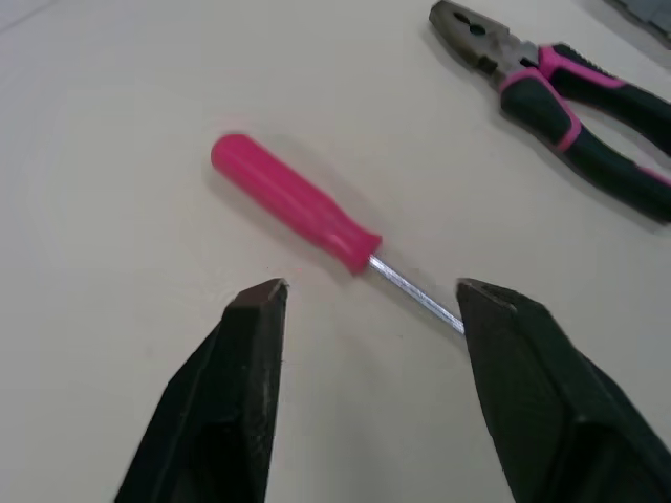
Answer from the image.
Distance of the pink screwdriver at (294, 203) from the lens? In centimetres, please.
I'd estimate 17.0 cm.
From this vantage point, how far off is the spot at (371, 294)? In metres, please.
0.179 m.
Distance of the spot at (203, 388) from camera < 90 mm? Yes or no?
Yes.
